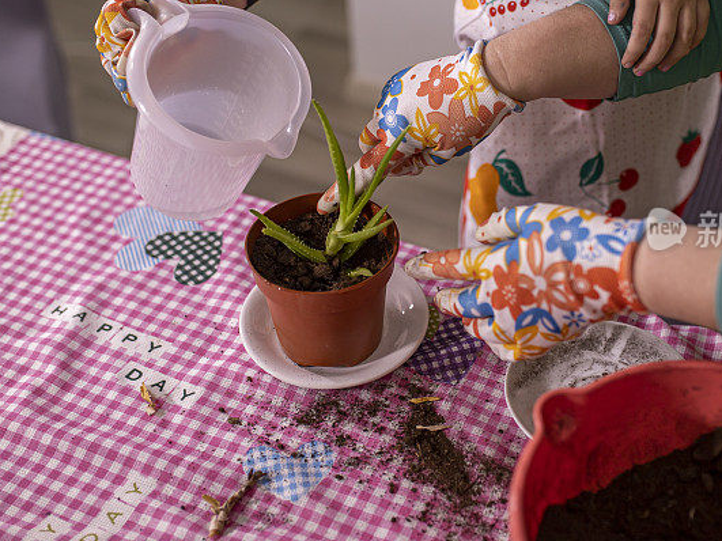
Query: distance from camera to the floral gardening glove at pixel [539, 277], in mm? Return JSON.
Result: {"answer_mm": 871}
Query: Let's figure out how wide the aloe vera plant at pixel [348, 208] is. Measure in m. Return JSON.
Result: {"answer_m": 0.122}
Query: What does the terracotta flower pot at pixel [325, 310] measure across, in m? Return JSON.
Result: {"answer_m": 0.101}
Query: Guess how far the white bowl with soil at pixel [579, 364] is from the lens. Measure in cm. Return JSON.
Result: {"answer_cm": 98.6}
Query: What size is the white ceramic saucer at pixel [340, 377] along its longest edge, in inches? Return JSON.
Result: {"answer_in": 6.0}
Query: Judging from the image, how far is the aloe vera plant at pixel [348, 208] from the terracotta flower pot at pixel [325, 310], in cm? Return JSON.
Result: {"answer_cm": 8.9}
